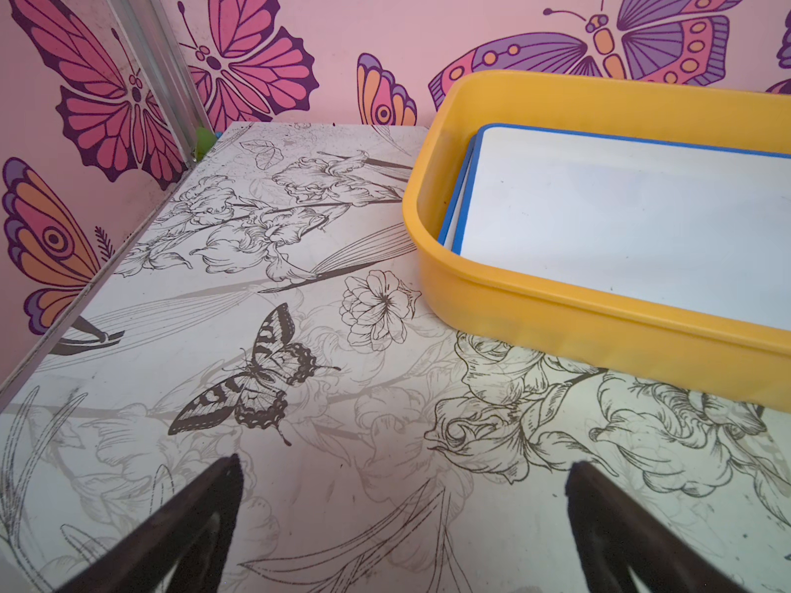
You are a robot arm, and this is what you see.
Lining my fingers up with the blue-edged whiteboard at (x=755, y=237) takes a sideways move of 23 cm to the right.
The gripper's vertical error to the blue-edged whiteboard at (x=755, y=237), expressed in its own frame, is 2 cm up.
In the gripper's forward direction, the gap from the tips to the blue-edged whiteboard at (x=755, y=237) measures 15 cm.
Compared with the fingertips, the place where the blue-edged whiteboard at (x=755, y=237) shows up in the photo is higher.
